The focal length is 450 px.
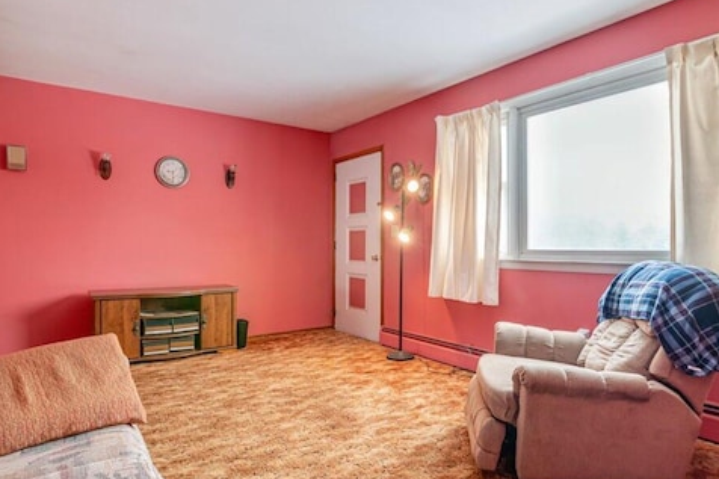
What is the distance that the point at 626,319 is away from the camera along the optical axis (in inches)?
89.4

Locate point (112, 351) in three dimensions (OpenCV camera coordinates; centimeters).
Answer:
(-97, 44, 184)

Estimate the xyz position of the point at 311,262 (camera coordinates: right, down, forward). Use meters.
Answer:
(-0.57, 0.28, 5.58)

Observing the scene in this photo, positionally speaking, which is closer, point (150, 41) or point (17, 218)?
point (150, 41)

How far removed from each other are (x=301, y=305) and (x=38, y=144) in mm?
3015

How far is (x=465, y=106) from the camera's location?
3843 millimetres

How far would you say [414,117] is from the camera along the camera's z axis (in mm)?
4417

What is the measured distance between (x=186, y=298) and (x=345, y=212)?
6.57 feet

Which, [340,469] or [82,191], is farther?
[82,191]

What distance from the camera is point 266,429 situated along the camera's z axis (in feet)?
8.61

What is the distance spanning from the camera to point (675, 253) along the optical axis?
7.88ft

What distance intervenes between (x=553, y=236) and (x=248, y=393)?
2485mm

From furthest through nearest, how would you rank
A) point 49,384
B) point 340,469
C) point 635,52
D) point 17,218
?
point 17,218 → point 635,52 → point 340,469 → point 49,384

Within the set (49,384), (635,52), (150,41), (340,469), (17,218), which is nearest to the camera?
(49,384)

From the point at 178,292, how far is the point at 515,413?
3328mm

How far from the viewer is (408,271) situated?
4472 mm

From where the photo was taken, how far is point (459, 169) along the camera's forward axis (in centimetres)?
376

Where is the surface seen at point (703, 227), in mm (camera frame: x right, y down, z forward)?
(1839, -65, 2308)

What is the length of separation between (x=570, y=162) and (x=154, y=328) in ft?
12.3

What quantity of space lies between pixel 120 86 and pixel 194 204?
1.27m

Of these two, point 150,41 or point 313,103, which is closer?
point 150,41

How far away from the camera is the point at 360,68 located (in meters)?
3.65

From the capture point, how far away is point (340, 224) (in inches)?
219
